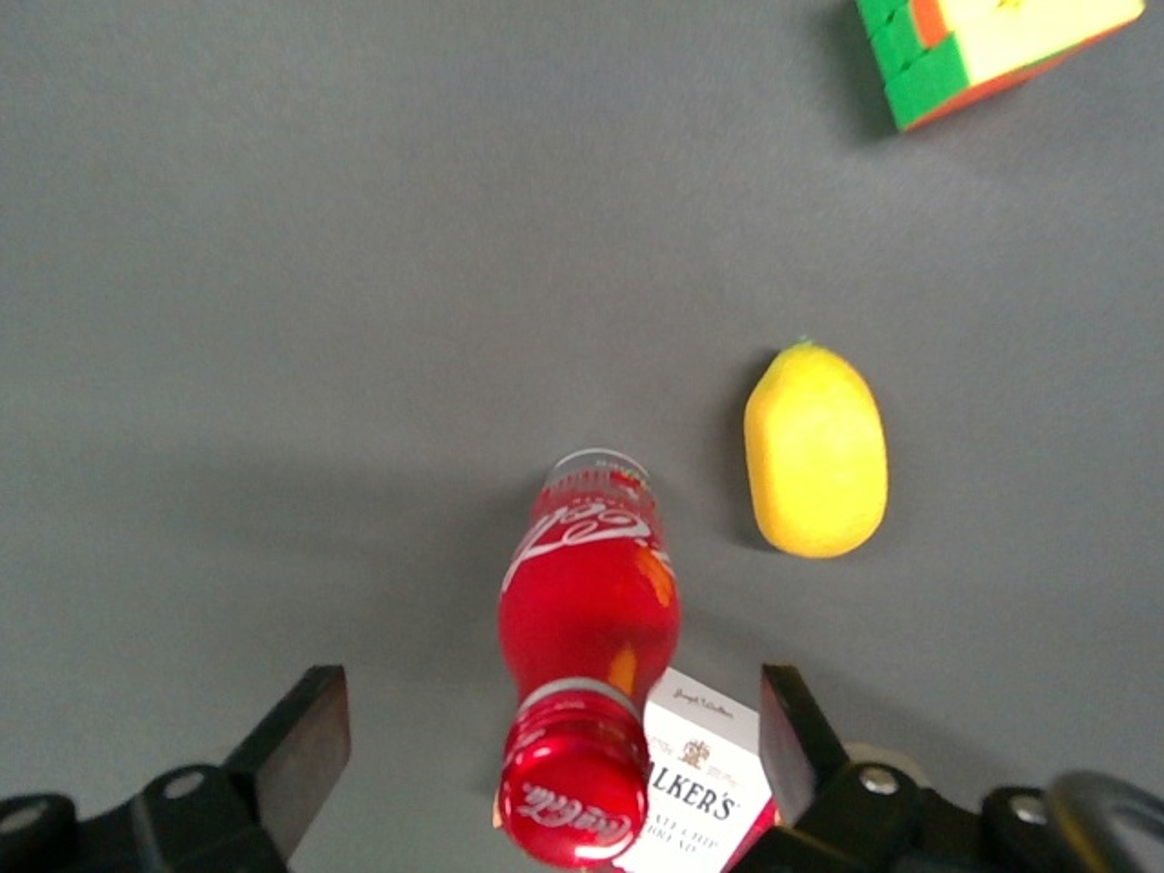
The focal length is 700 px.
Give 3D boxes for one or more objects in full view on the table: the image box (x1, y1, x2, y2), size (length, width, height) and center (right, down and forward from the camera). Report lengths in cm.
- yellow lemon: [744, 340, 888, 558], [8.2, 4.8, 4.1], [8.9, 0.5, 27.7] cm

